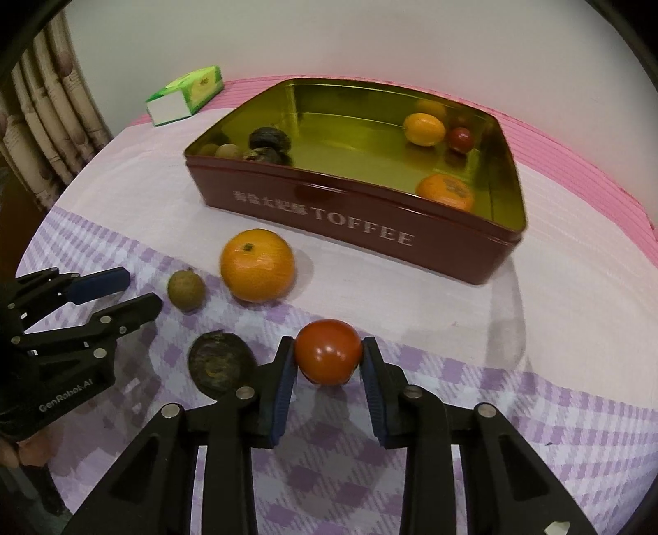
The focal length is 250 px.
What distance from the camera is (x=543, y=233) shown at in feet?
0.522

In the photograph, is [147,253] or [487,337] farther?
[147,253]

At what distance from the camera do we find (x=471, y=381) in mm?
114

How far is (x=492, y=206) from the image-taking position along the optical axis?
16.9 cm

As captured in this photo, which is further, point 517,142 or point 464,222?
point 517,142

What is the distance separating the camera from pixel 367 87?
208 mm

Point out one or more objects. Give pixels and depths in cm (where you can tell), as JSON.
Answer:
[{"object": "dark wrinkled fruit", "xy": [219, 361], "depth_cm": 10.6}, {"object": "curtain", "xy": [45, 123]}, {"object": "small green-brown fruit", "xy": [186, 289], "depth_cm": 13.0}, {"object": "dark red toffee tin", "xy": [452, 247], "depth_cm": 12.5}, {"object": "red tomato", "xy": [327, 352], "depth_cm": 10.1}]

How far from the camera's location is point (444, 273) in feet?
0.475

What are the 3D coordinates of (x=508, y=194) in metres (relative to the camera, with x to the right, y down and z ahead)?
(0.122, -0.057, 0.132)

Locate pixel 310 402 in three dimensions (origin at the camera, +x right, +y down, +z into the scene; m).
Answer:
(-0.009, 0.061, 0.116)

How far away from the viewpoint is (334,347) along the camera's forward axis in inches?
4.02

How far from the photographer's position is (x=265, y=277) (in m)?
0.124

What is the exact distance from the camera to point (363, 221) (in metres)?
0.137

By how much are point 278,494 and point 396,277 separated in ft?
0.456

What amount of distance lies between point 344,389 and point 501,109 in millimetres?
457

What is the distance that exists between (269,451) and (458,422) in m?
0.091

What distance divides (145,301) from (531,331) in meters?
0.248

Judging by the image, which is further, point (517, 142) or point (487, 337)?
point (517, 142)
